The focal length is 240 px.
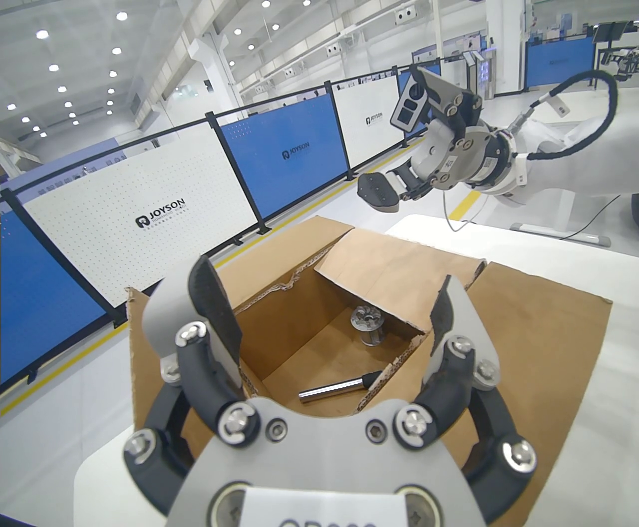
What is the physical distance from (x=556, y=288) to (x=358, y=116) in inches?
140.53

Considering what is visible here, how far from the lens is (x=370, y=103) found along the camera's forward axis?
3.254m

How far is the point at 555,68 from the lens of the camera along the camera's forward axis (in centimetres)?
509.0

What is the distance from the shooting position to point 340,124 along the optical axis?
300.1 cm

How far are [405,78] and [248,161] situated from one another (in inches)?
118.85

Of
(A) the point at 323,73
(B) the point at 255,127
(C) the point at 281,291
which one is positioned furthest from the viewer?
(A) the point at 323,73

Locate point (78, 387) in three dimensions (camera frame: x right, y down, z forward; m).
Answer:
(-1.573, 0.783, 1.391)

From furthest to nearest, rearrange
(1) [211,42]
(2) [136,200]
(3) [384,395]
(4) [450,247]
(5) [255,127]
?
(1) [211,42] > (5) [255,127] > (2) [136,200] > (4) [450,247] > (3) [384,395]

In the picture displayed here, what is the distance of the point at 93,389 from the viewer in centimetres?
134.9

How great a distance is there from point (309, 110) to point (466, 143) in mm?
2940

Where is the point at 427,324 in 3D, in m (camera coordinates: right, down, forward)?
(0.119, 0.072, 0.279)

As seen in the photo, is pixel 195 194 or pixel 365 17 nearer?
pixel 195 194

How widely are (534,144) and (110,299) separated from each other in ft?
8.440

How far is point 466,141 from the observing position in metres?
0.222

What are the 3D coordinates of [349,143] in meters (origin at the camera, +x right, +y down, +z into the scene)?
(0.320, -1.616, 3.187)

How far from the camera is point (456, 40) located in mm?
5571

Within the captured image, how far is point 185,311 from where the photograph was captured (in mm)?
78

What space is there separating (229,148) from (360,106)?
1.956 meters

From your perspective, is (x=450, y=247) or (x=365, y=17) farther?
(x=365, y=17)

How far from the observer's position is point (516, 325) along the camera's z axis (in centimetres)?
22.0

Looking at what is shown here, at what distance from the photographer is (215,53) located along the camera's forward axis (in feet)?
17.952

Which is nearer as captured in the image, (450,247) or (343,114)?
(450,247)

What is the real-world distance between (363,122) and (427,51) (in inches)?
211.11
